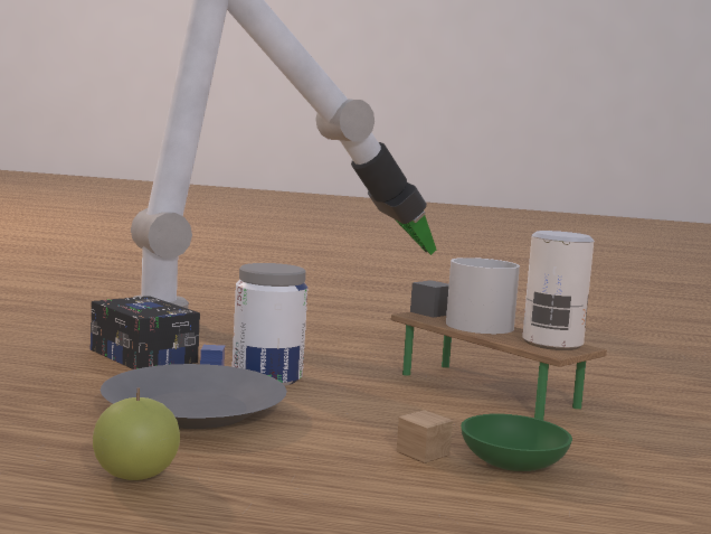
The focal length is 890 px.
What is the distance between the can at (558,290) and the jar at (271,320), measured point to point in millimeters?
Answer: 312
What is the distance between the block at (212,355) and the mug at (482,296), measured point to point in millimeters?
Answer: 320
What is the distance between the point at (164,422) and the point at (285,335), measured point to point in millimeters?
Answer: 295
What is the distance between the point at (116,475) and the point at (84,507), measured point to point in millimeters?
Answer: 45
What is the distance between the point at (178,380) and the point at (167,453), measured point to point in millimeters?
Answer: 259
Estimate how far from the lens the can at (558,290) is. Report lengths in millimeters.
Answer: 939
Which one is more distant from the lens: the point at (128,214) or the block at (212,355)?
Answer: point at (128,214)
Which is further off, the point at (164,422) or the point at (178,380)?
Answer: point at (178,380)
